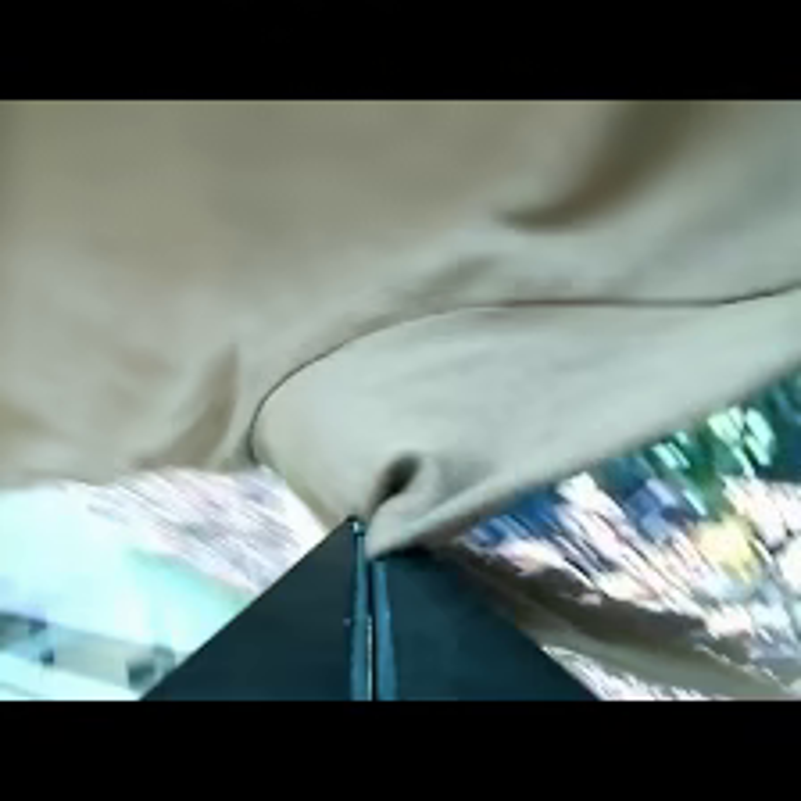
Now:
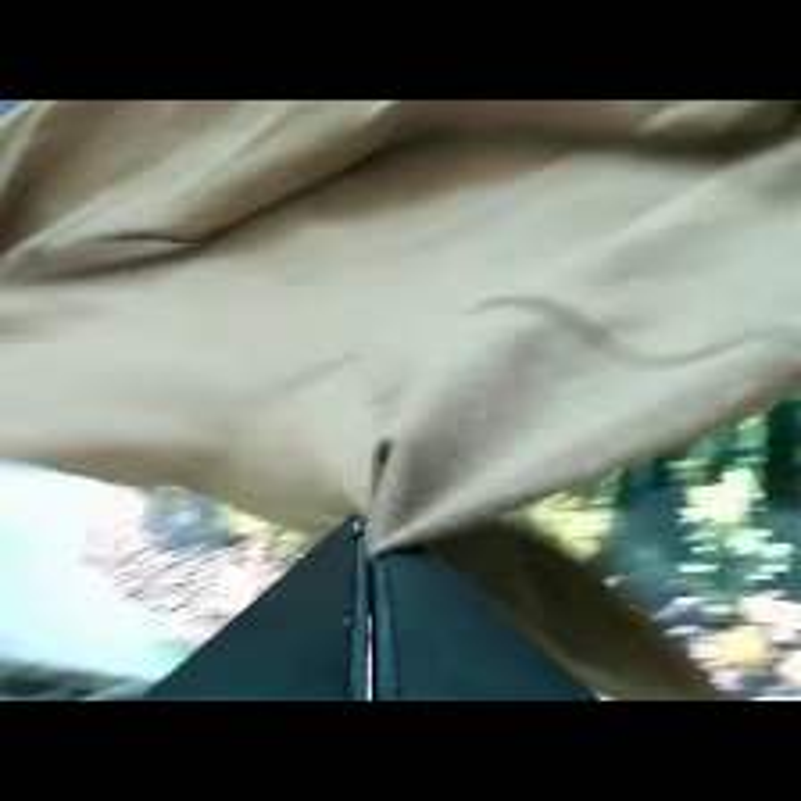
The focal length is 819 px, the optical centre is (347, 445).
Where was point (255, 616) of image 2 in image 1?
on the gripper
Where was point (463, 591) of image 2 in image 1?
on the gripper
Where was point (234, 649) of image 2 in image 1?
on the gripper
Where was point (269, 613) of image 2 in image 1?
on the gripper
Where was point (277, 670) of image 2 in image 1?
on the gripper
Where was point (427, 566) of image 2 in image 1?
on the gripper
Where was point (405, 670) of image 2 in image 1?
on the gripper
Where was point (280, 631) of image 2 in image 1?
on the gripper
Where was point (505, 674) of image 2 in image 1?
on the gripper
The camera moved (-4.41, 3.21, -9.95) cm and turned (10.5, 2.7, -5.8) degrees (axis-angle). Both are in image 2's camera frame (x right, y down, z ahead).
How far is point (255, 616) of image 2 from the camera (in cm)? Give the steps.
In image 1: it moves with the camera, so can't triangulate
Depth ≈ 11.8 cm
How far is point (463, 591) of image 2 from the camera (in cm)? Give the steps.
In image 1: it moves with the camera, so can't triangulate
Depth ≈ 12.8 cm
